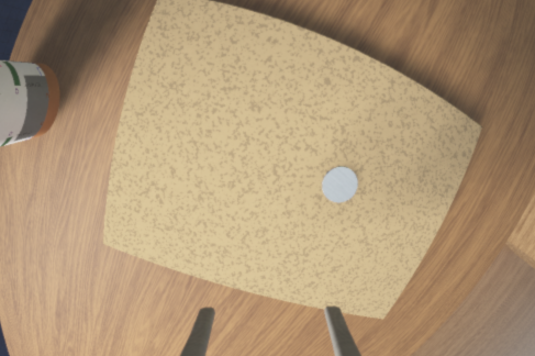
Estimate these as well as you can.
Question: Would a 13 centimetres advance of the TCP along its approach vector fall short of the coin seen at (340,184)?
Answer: No

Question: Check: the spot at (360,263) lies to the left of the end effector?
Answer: No

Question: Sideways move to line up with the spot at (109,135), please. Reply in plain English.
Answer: The left/right gap between the gripper fingers and the spot at (109,135) measures 12.5 centimetres left.

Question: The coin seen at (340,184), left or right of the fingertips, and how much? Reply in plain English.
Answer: The side-to-side move that centers the gripper on the coin seen at (340,184) is 4.5 centimetres right.

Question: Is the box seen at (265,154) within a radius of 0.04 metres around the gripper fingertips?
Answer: No

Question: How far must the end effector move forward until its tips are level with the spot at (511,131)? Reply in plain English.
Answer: The forward offset of the spot at (511,131) from the gripper's fingertips along the gripper's axis is 10.7 centimetres.

